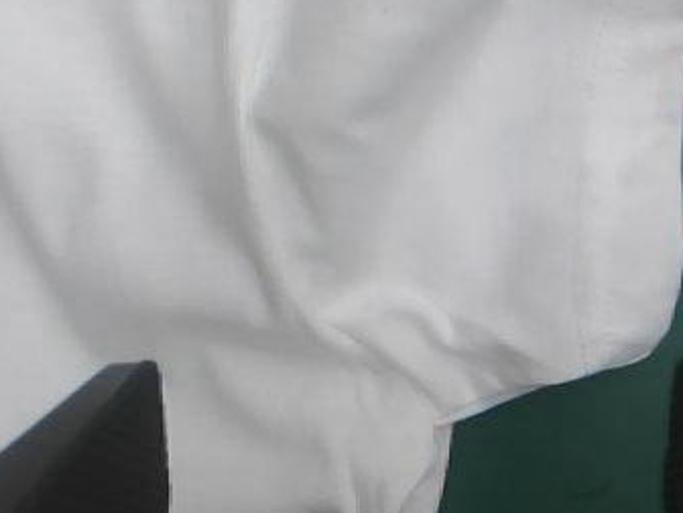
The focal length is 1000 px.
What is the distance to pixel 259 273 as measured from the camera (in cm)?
23.2

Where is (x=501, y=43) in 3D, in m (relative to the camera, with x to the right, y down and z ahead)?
(0.036, -0.048, 0.224)

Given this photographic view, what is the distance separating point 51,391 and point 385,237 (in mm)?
89

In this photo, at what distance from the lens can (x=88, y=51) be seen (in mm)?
238

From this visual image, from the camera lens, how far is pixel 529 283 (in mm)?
227

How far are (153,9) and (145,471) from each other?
145mm

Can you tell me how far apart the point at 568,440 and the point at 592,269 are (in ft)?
0.147

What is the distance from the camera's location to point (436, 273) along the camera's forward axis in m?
0.230

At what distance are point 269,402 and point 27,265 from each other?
0.218ft

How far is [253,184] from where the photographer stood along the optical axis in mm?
221

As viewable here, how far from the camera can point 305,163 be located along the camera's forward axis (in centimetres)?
21.9

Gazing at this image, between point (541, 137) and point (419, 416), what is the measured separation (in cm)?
7.1

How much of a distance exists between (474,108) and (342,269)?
0.047 meters

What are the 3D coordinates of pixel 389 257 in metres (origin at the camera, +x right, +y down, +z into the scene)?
(0.011, 0.000, 0.230)

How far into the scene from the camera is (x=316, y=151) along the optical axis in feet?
0.714

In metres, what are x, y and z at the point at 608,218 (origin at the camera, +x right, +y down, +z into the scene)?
(0.060, -0.008, 0.224)

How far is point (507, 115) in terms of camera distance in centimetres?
22.6

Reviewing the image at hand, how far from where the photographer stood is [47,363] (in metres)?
0.249
